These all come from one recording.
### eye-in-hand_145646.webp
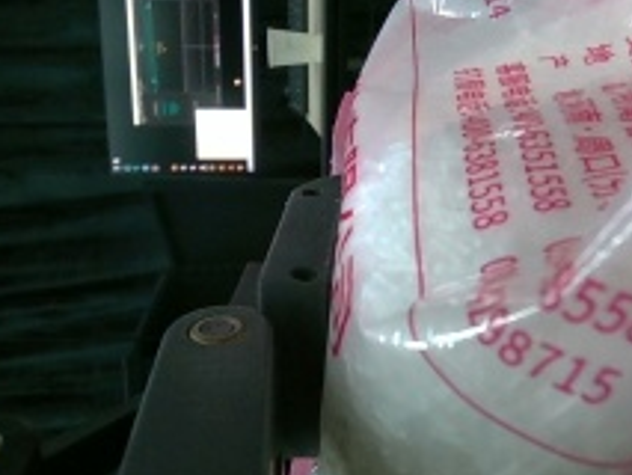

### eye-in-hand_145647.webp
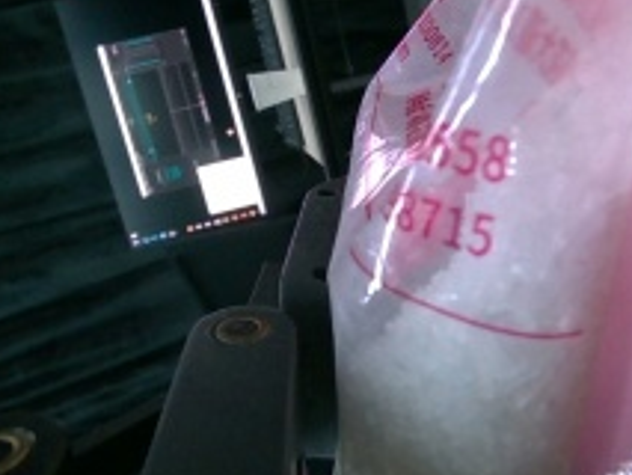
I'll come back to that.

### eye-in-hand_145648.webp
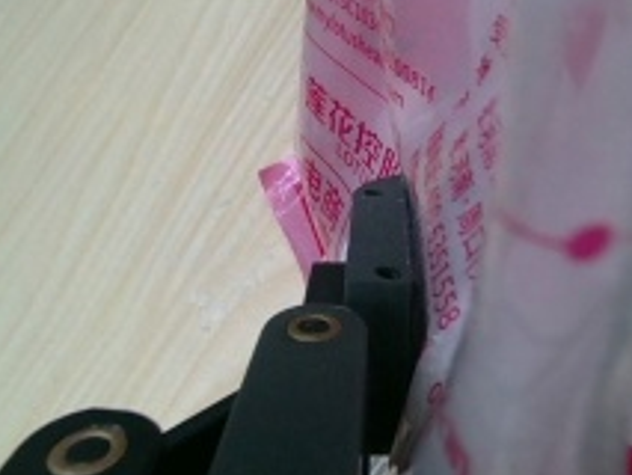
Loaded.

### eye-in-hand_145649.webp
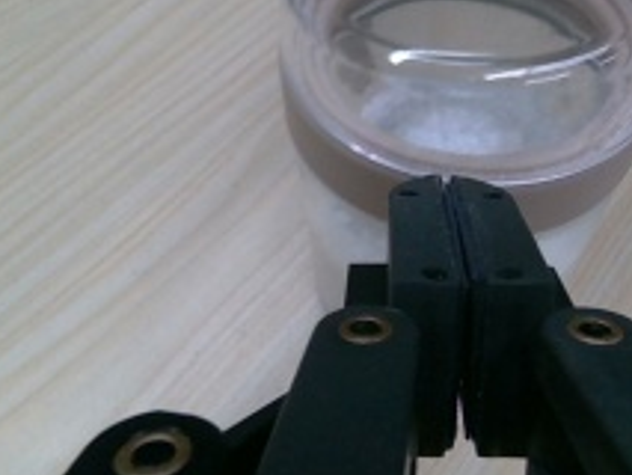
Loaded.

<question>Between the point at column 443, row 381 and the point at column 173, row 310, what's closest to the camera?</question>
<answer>the point at column 443, row 381</answer>
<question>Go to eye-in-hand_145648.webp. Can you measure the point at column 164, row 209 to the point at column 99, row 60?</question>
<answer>0.101 m</answer>
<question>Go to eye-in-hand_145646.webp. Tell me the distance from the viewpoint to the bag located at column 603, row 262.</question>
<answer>0.059 m</answer>
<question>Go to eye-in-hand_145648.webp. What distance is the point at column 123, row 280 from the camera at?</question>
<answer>0.227 m</answer>
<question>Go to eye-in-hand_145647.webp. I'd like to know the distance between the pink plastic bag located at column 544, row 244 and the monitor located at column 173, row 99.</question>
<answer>2.030 m</answer>
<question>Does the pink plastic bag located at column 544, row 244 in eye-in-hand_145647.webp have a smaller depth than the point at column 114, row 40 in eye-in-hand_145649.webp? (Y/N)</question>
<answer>Y</answer>
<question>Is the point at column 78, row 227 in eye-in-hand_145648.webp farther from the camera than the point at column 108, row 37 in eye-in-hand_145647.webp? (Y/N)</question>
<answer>N</answer>
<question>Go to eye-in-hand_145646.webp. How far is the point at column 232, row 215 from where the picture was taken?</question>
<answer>2.186 m</answer>
